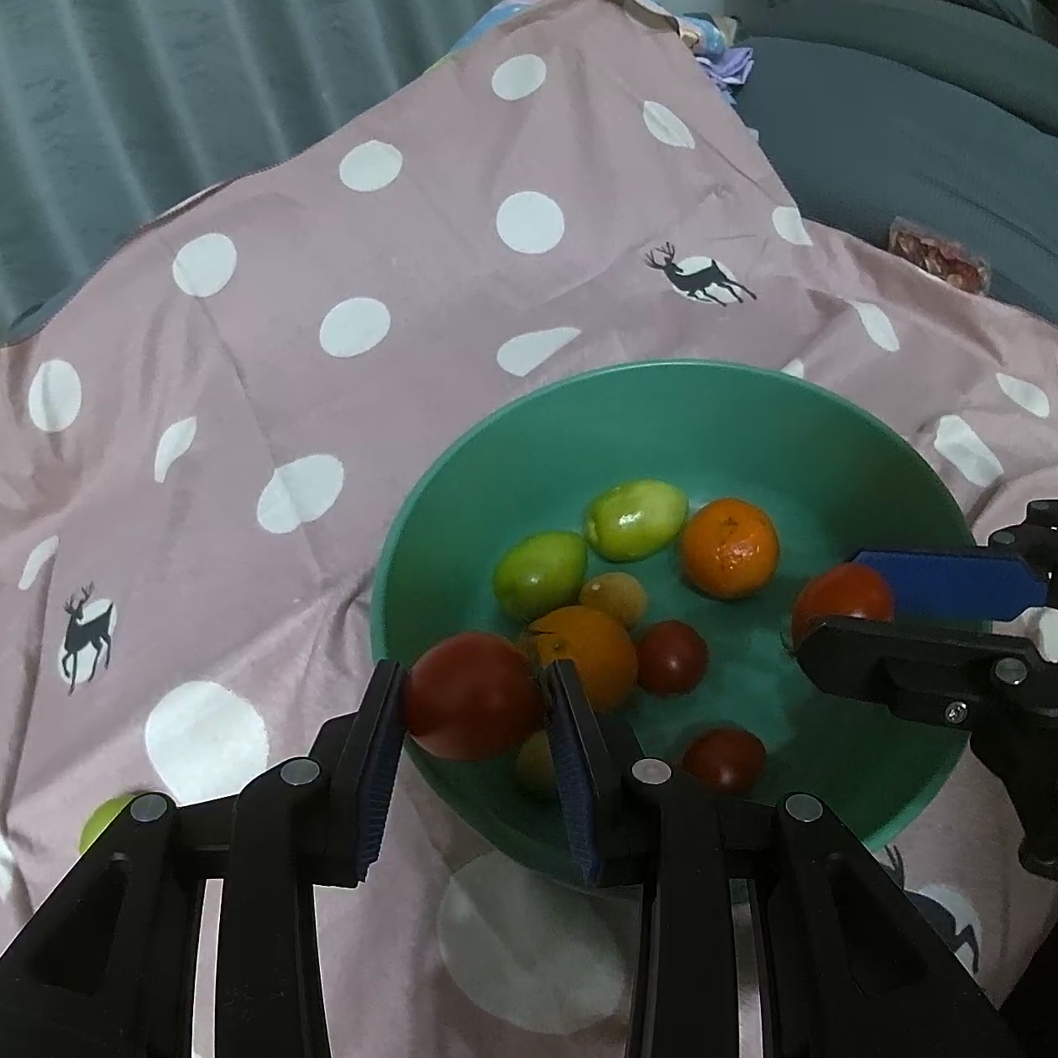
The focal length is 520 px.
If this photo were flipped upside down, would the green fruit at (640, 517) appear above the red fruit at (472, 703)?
No.
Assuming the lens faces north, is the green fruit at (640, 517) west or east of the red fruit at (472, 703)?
East.
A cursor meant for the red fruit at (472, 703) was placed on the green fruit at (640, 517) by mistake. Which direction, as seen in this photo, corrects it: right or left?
Left.
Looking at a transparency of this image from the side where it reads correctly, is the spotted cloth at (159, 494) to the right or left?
Left.
